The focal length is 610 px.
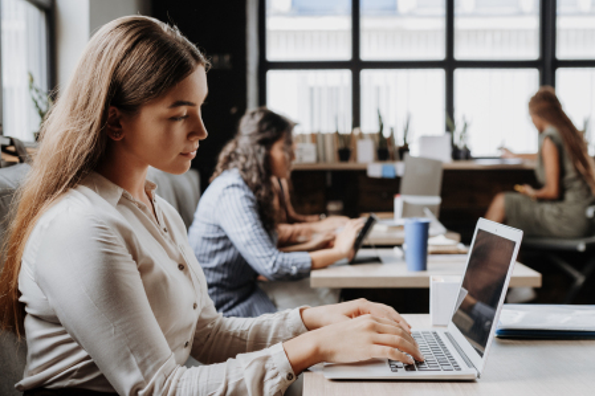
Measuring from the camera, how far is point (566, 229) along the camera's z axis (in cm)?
391

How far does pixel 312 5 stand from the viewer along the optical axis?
5265mm

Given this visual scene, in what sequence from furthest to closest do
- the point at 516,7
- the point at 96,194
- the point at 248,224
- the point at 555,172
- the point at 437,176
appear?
the point at 516,7, the point at 555,172, the point at 437,176, the point at 248,224, the point at 96,194

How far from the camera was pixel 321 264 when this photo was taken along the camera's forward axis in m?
2.10

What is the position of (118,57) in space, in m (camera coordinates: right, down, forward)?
(-0.30, -0.23, 1.03)

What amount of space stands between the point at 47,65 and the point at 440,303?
299 centimetres

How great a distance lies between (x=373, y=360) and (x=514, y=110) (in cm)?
474

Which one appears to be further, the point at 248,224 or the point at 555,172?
the point at 555,172

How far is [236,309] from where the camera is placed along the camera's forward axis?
225cm

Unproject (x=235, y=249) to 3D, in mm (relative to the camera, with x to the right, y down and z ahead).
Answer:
(-232, 193, 2290)

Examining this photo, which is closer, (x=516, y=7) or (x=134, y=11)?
(x=134, y=11)

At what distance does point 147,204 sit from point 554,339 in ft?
2.73

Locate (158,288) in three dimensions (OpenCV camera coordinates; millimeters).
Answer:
(-231, 150, 1021)

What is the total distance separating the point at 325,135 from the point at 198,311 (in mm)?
3544

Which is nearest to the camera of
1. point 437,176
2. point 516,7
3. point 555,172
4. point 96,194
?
point 96,194

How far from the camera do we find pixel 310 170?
4.52 m

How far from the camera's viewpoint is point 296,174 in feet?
15.0

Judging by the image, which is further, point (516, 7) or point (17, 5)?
point (516, 7)

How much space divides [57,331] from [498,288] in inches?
27.6

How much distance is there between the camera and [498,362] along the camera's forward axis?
3.35 ft

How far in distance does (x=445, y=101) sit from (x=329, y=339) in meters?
4.57

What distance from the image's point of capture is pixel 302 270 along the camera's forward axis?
209 centimetres

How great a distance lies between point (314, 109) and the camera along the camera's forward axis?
208 inches
